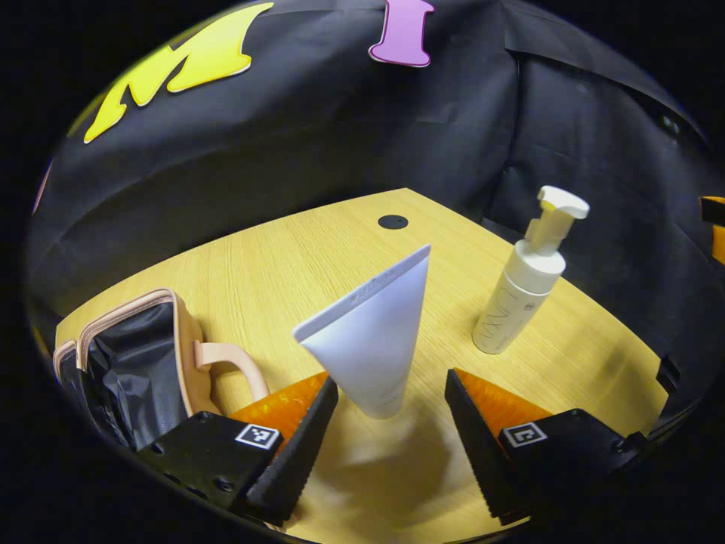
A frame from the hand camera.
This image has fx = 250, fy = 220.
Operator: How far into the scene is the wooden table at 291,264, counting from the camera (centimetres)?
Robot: 33.4 cm
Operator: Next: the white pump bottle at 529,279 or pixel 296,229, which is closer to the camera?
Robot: the white pump bottle at 529,279
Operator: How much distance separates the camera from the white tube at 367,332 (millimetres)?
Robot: 79 mm
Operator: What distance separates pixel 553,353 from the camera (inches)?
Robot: 7.6 in
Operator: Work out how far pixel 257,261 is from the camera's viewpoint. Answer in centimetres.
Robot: 34.1 cm
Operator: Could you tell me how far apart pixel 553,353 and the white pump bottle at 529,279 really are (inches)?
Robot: 5.8 in
